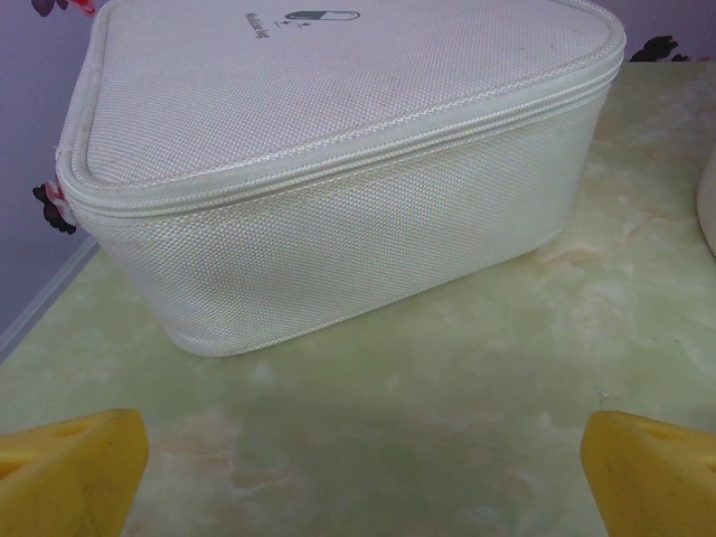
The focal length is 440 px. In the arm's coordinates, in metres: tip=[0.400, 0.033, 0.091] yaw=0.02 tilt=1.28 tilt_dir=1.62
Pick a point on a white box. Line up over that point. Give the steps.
White box: at (336, 168)
Going straight down, the gripper lands at: (384, 511)
Error right in the picture: about -0.009 m
Error up in the picture: about 0.081 m
Picture right, in the arm's axes = (cos(yaw), sin(yaw)) = (cos(0.02), sin(0.02)) = (1.000, 0.020)
Picture up, in the arm's axes = (-sin(yaw), cos(yaw)) = (-0.020, 1.000)
Move = error right * picture right + error up * picture up = -0.009 * (1.000, 0.020) + 0.081 * (-0.020, 1.000) = (-0.011, 0.081) m
Goal = tip + move = (0.400, 0.033) + (-0.011, 0.081) = (0.389, 0.114) m
Distance to move = sqrt((-0.011)^2 + 0.081^2) = 0.082 m
Lined up already (within 0.02 m)? 0.082 >= 0.02, so no
